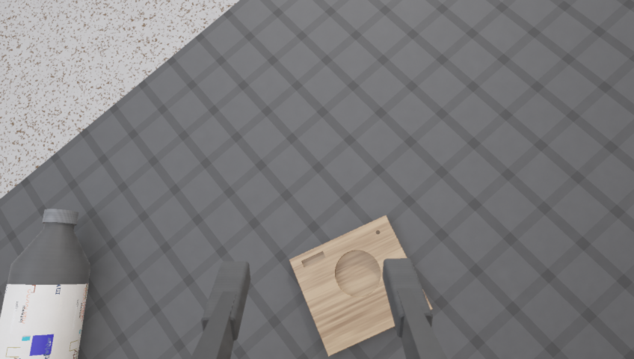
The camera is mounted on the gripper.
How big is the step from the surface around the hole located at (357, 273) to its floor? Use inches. About 0.3 in
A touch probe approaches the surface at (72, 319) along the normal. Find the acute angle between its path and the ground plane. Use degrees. About 3 deg
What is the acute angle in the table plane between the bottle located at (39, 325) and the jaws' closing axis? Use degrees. About 88 deg
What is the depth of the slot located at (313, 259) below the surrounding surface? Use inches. About 0.2 in
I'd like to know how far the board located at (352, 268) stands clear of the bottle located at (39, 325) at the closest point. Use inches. About 8.1 in
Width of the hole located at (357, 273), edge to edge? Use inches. About 1.7 in
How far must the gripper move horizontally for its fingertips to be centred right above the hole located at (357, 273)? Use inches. About 0.3 in
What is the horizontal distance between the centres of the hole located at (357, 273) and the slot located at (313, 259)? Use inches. About 1.8 in
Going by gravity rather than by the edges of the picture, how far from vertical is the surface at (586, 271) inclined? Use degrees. About 90 deg
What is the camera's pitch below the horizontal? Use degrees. About 74 deg
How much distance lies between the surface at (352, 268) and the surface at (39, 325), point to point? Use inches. About 11.4 in
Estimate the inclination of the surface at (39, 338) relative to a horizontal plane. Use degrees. About 42 deg
